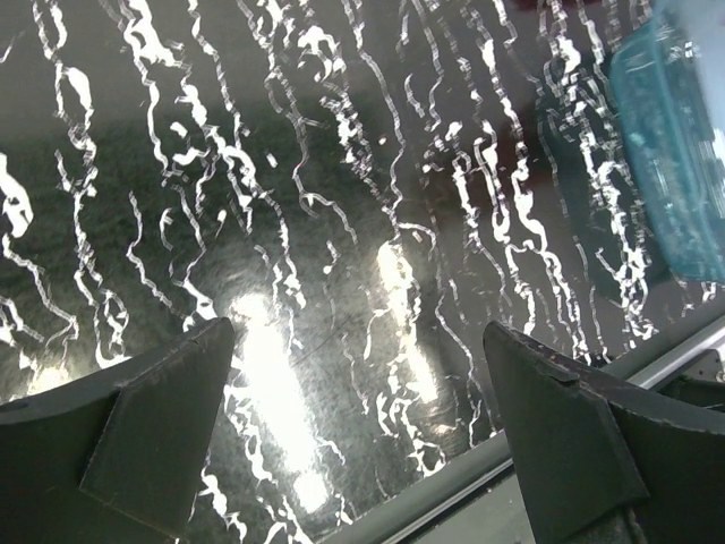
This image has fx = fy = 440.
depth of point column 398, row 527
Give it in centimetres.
36.4
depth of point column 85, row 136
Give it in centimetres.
28.9
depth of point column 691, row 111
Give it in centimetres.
60.4
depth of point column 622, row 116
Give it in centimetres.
53.1
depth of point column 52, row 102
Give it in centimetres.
28.3
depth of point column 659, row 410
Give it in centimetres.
7.7
